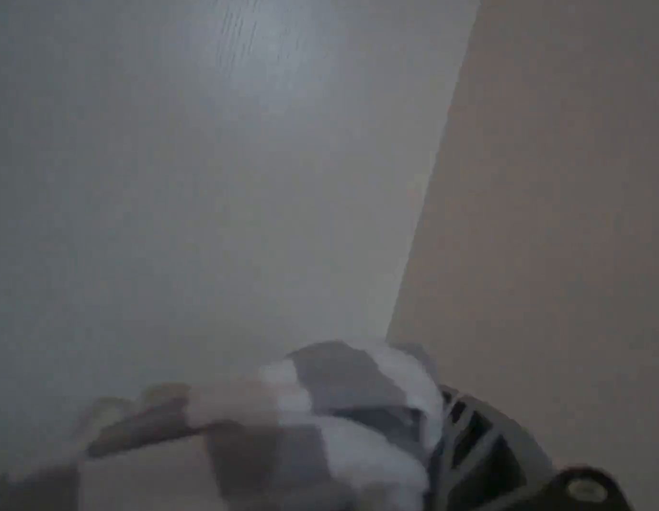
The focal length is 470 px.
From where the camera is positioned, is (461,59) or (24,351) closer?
(24,351)

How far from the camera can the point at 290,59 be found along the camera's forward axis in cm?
35.9

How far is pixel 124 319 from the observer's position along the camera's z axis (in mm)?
370

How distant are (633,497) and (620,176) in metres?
0.143

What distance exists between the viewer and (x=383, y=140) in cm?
38.5

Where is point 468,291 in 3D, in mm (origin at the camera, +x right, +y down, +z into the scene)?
(92, 24, 306)

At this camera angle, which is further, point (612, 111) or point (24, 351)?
point (24, 351)

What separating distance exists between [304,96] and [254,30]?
0.059 m

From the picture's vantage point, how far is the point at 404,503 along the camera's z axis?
7.8 centimetres

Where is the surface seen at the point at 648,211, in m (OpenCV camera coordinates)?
(0.136, -0.020, 0.177)

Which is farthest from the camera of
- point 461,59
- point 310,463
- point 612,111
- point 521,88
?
point 461,59

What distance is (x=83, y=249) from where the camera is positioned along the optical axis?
354 mm

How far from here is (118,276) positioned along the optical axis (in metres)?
0.364

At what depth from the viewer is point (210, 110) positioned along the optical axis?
355 millimetres

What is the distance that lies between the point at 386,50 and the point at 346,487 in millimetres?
362

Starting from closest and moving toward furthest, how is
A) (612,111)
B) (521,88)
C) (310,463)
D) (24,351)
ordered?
(310,463) → (612,111) → (521,88) → (24,351)

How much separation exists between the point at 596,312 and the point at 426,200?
223mm

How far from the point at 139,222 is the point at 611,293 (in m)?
0.318

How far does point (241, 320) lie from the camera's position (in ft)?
1.275

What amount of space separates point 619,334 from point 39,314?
1.254 feet

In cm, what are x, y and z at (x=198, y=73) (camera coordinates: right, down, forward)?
(-9.8, -13.2, 34.8)

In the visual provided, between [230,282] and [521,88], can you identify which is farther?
[230,282]

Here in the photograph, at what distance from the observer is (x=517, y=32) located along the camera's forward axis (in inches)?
12.27
